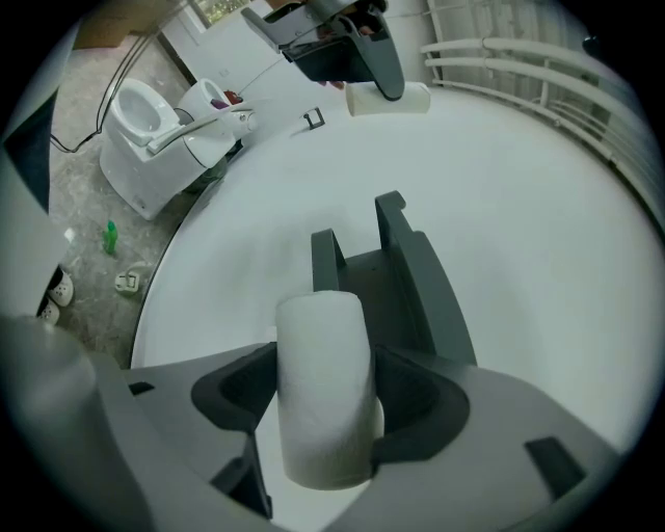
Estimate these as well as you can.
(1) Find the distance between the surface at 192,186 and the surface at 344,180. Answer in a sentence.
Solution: A string stretched from the surface at 192,186 to the surface at 344,180 would measure 46.4 inches.
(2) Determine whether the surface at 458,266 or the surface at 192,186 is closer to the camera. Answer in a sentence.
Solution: For the surface at 458,266 versus the surface at 192,186, closer to the camera is the surface at 458,266.
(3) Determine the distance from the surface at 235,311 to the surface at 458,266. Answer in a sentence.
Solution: The Euclidean distance from the surface at 235,311 to the surface at 458,266 measures 14.3 inches.
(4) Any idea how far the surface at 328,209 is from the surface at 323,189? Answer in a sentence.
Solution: The Euclidean distance from the surface at 328,209 to the surface at 323,189 measures 3.3 inches.
